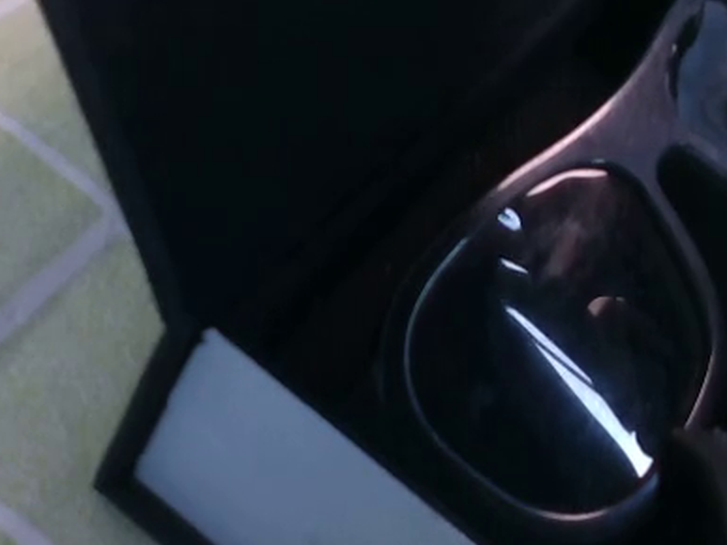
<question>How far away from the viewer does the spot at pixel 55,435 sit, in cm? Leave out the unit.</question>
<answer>14.2</answer>
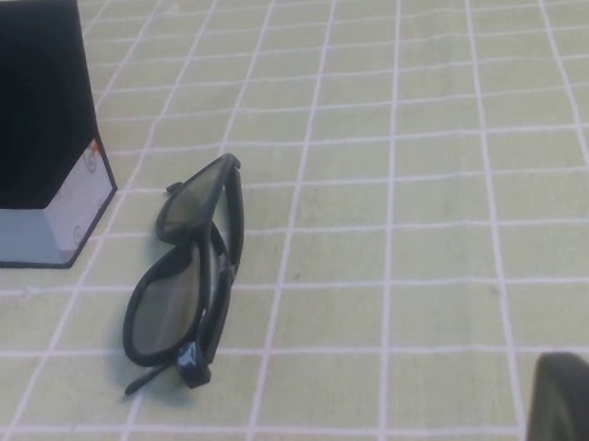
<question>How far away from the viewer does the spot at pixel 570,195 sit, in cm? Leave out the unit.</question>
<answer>38.4</answer>
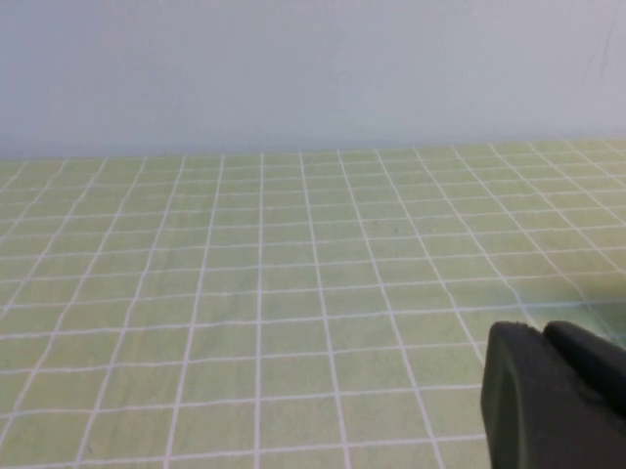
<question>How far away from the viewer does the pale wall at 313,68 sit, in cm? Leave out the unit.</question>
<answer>71.8</answer>
